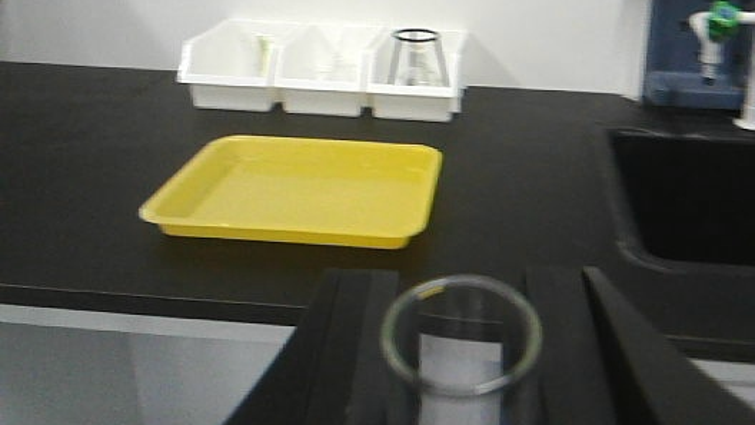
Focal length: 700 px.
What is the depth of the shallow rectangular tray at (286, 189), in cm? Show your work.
Real size ~ 34.0 cm
Opposite edges: (167, 182), (432, 198)
Size in pixels = sqrt((432 - 167)**2 + (198 - 182)**2) = 265 px
Distance from the camera = focal length * real size / size in pixels = 700 * 34.0 / 265 = 89.8 cm
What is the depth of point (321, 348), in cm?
9.8
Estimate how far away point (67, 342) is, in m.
1.122
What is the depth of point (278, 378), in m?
0.092
